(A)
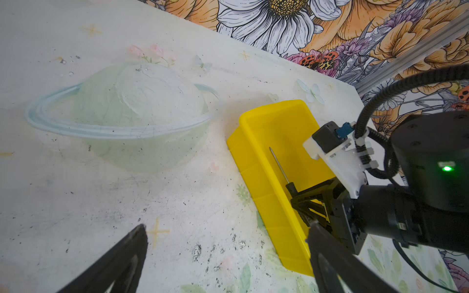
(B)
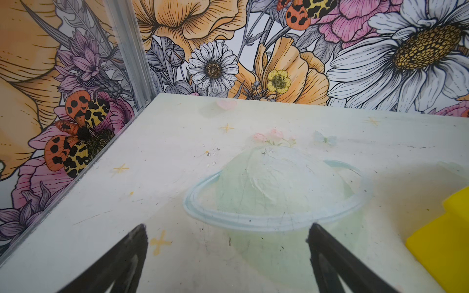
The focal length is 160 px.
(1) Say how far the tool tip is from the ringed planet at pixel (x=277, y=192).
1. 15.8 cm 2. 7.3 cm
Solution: 1
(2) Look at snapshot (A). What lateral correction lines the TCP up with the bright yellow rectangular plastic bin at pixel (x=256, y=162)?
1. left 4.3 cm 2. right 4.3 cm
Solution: 2
